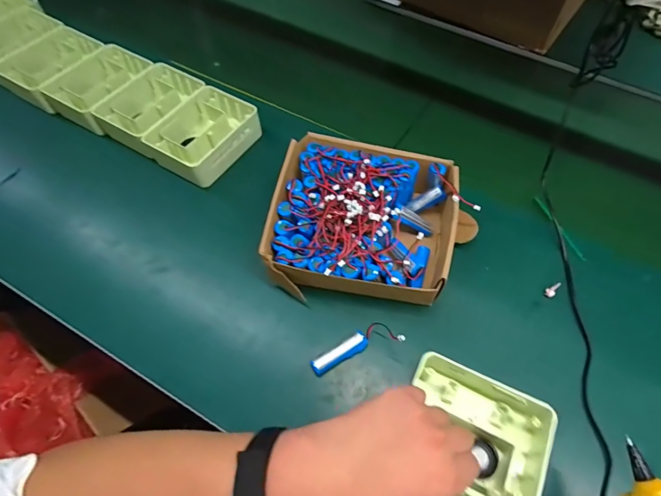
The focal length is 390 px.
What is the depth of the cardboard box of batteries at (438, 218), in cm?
49.8
